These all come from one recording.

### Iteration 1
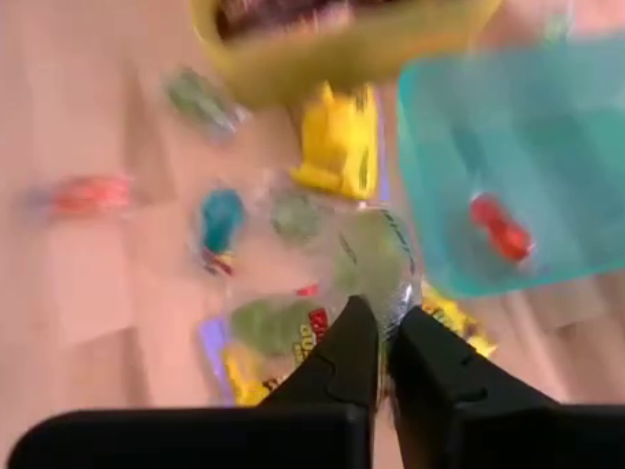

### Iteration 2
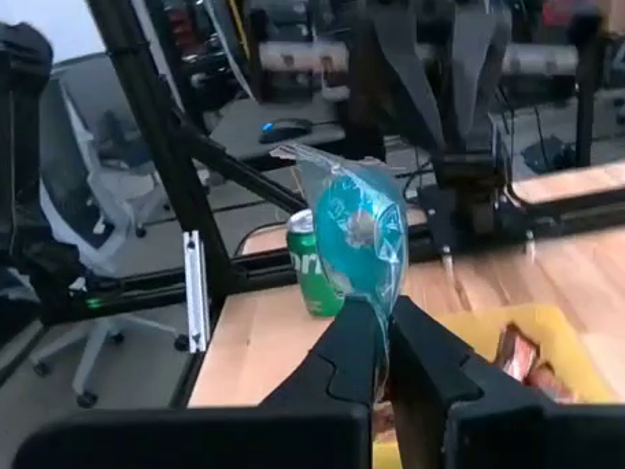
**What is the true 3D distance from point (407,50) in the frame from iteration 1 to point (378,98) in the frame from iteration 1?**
About 3.6 centimetres

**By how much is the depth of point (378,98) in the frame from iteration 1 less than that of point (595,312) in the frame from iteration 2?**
13.9 centimetres

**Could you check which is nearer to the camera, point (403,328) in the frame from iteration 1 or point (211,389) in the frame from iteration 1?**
Point (403,328) in the frame from iteration 1

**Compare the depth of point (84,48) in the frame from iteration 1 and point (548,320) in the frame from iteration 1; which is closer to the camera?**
Point (548,320) in the frame from iteration 1

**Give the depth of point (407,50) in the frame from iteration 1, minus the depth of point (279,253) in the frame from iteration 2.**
-39.0 centimetres

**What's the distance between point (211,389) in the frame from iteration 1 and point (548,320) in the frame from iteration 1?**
About 19.7 centimetres

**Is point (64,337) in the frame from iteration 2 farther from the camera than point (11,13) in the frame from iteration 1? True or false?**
True

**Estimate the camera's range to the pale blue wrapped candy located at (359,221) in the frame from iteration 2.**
About 10.1 centimetres

